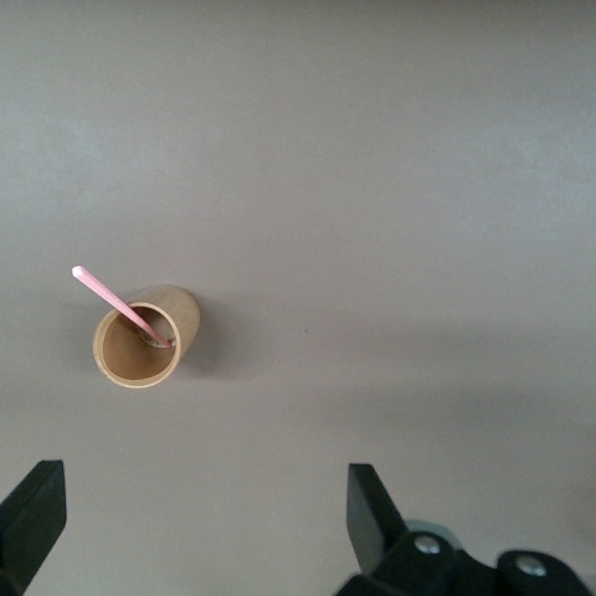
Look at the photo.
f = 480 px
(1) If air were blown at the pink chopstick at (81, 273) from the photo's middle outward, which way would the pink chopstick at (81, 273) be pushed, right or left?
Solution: left
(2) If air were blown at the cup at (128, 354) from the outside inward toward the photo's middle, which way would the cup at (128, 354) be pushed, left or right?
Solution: right
